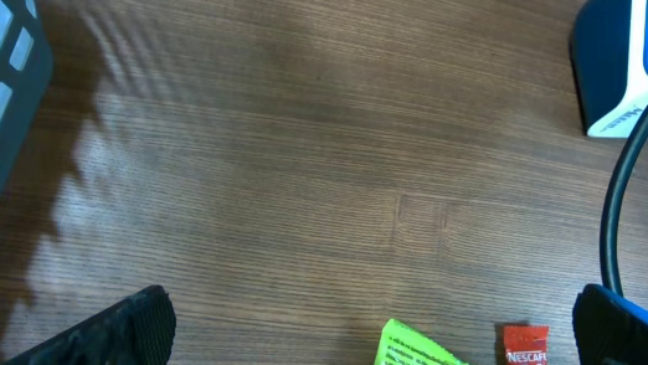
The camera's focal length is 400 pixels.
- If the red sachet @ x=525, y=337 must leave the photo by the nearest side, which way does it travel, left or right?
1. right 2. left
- 1. right
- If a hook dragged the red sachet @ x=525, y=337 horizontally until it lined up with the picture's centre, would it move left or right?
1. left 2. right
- 1. left
